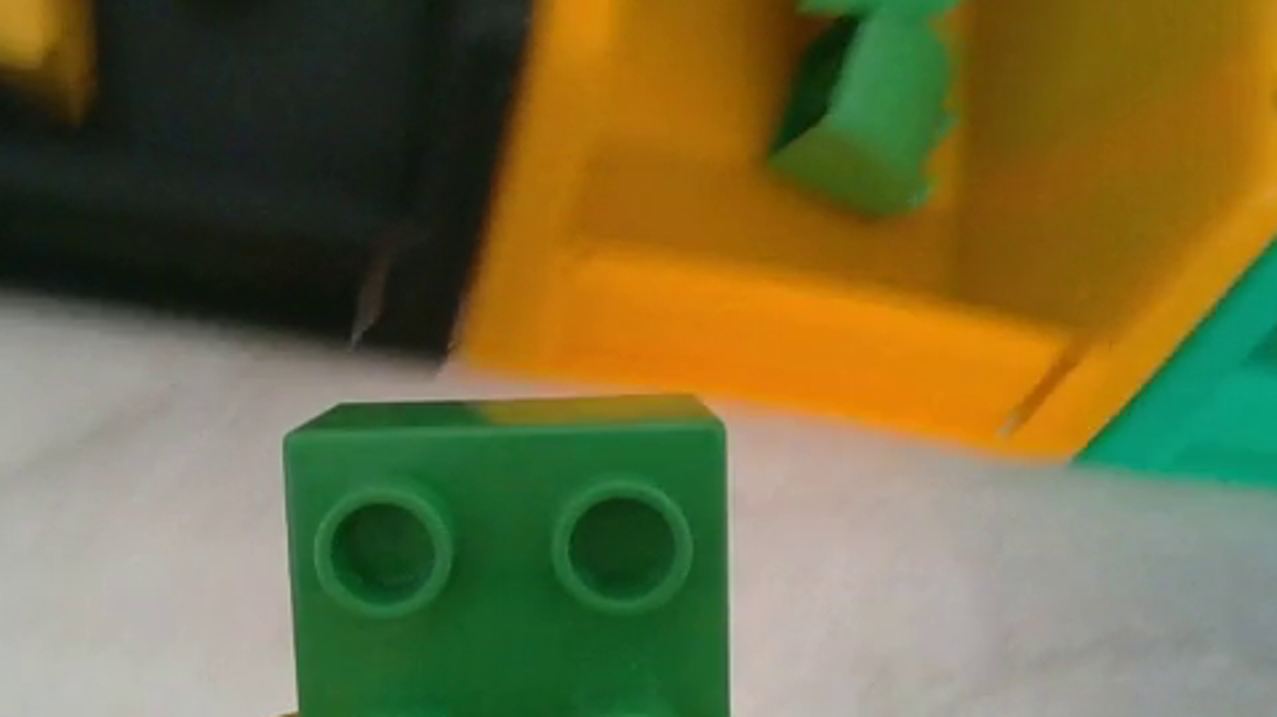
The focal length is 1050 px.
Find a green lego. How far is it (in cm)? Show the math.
Pixel: (513, 563)
Edges: (303, 716), (726, 710)
Apparent span = √((726 - 303)² + (716 - 710)²) = 423 px
Real span ≈ 3.0 cm
Depth = focal length · real span / apparent span = 1050 · 3.0 / 423 = 7.4 cm
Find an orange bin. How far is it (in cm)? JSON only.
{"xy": [1129, 155], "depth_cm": 18.3}
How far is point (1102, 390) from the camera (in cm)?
18.6
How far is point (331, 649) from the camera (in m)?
0.074
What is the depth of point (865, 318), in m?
0.177
